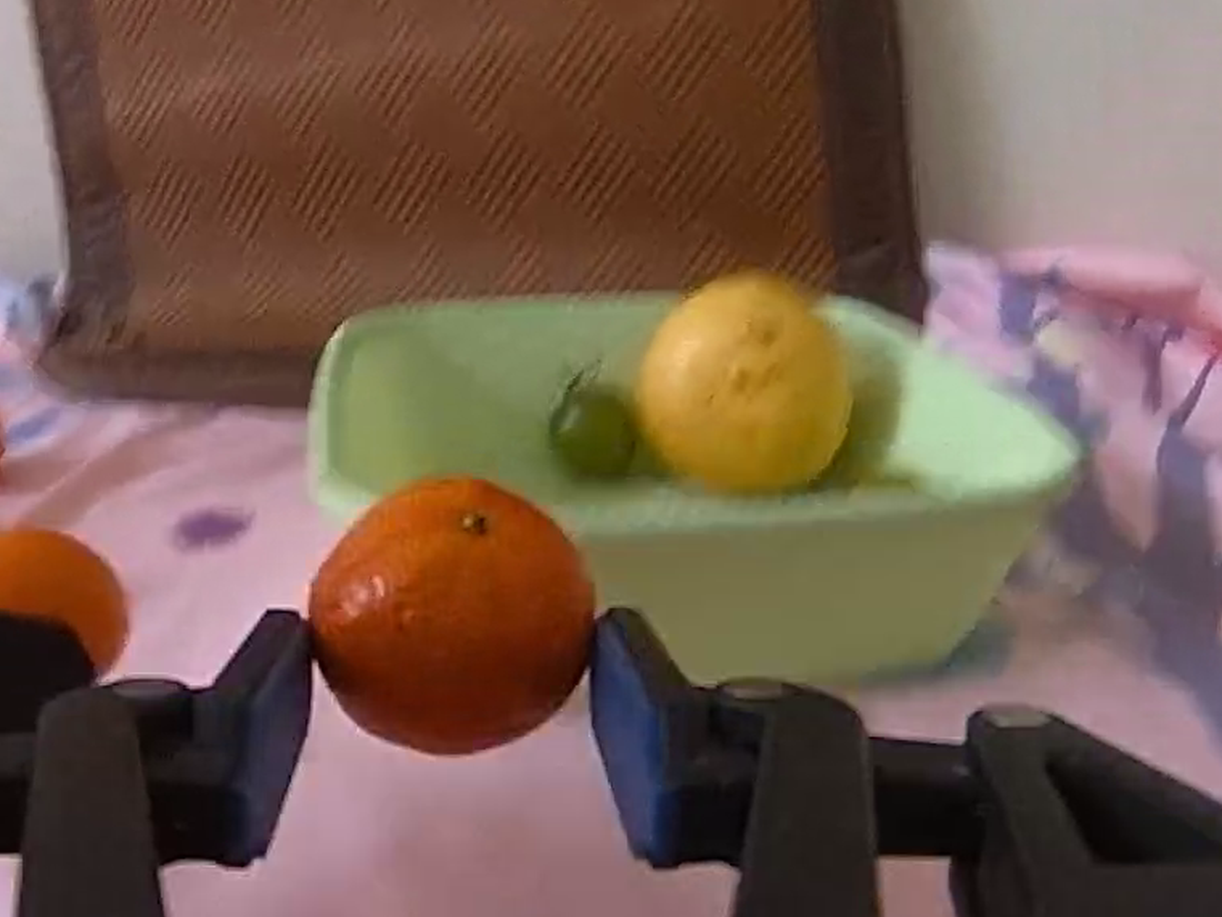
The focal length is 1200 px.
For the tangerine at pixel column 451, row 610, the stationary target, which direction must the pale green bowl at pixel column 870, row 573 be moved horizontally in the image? Left
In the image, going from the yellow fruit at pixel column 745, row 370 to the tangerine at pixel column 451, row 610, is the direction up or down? Down
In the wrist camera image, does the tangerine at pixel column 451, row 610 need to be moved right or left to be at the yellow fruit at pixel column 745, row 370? Right
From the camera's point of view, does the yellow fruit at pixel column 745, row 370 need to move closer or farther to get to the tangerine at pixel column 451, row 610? Closer
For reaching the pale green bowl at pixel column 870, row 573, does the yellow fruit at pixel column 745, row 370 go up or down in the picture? Down
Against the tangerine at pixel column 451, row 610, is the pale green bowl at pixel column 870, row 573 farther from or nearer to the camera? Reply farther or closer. Farther
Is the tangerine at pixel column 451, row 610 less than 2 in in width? Yes
